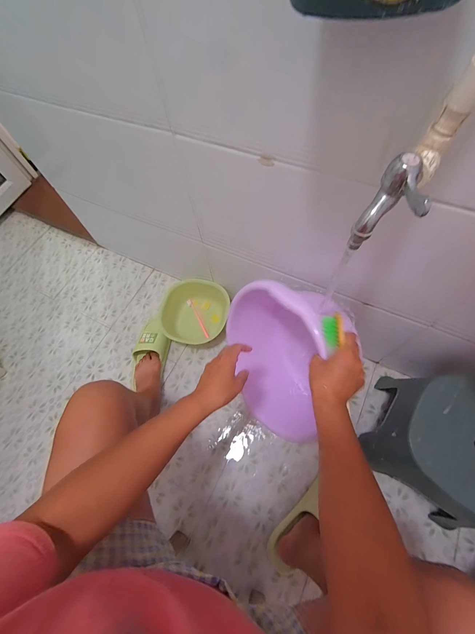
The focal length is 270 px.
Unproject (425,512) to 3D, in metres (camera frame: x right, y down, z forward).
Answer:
(0.504, 0.523, 0.713)

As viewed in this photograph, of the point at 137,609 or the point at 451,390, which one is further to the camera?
the point at 451,390

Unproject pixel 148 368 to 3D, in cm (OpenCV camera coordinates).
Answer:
(-29.0, 16.7, 86.6)

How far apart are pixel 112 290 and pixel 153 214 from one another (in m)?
0.346

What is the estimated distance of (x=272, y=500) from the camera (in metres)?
0.745

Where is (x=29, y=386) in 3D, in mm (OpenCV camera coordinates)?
(-748, 249, 955)

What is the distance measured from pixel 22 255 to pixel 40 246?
0.282ft

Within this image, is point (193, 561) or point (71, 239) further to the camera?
point (71, 239)

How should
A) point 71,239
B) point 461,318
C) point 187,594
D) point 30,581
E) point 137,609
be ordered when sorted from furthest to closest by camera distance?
point 71,239 → point 461,318 → point 187,594 → point 137,609 → point 30,581

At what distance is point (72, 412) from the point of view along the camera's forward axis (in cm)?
42.8

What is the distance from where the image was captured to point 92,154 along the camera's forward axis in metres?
1.123

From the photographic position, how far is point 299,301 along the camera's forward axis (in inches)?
19.28

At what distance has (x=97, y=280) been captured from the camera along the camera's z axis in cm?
111.6

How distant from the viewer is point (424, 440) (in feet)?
1.752

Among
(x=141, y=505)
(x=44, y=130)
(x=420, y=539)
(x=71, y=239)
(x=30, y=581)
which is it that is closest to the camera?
(x=30, y=581)

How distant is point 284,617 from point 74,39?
1682mm

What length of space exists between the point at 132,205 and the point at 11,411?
2.966ft

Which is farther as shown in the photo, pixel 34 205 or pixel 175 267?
pixel 34 205

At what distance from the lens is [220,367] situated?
419 mm

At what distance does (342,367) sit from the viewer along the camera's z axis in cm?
39.1

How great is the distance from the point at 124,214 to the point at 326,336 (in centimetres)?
106.6

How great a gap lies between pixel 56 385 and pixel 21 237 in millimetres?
783

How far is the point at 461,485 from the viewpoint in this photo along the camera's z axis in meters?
0.505
